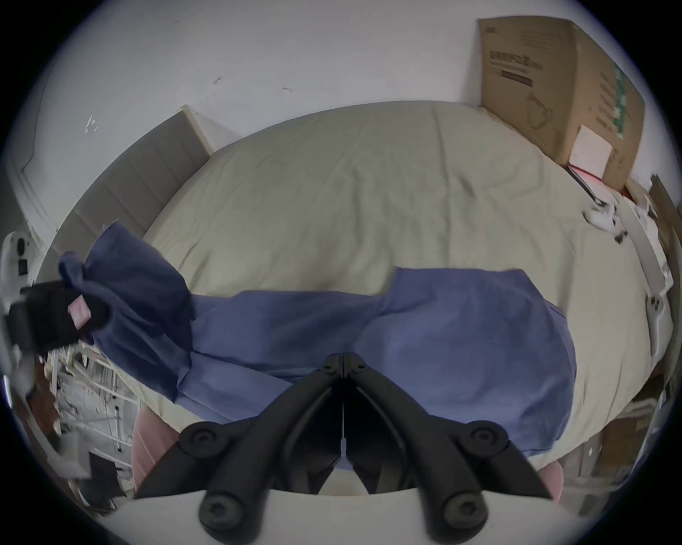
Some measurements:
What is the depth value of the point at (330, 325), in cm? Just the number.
19.3

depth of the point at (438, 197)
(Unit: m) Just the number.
0.270

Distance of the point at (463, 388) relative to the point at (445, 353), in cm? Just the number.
3.6

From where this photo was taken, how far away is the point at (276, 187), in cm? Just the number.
39.0

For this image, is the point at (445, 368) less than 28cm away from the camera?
Yep.

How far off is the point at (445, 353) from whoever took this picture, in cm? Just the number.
15.1

